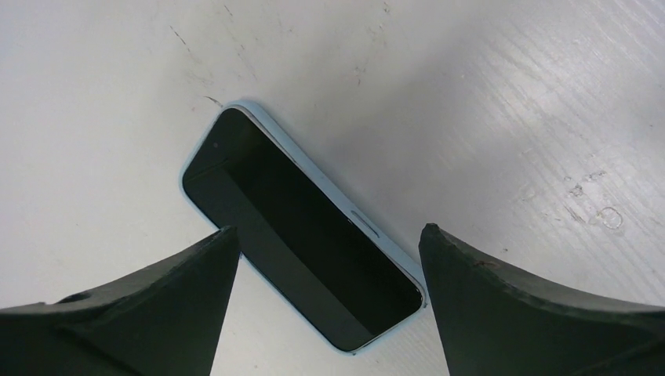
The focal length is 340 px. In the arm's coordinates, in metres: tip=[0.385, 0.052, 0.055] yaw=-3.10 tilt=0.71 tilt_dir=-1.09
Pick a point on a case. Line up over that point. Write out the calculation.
Case: at (363, 220)
Going straight down, the gripper lands at: (357, 205)
Offset right in the picture: about 0.004 m
Offset up in the picture: about -0.008 m
Picture right, in the arm's axes = (cos(yaw), sin(yaw)) = (cos(-3.10), sin(-3.10)) = (-0.999, -0.042)
Picture up, in the arm's axes = (-sin(yaw), cos(yaw)) = (0.042, -0.999)
Move = offset right * picture right + offset up * picture up = 0.004 * (-0.999, -0.042) + (-0.008) * (0.042, -0.999) = (-0.004, 0.008) m
Target = tip + move = (0.385, 0.052) + (-0.004, 0.008) = (0.381, 0.060) m
Distance to move = sqrt((-0.004)^2 + 0.008^2) = 0.009 m
Lined up before moving (within 0.02 m)? 0.009 < 0.02, so yes
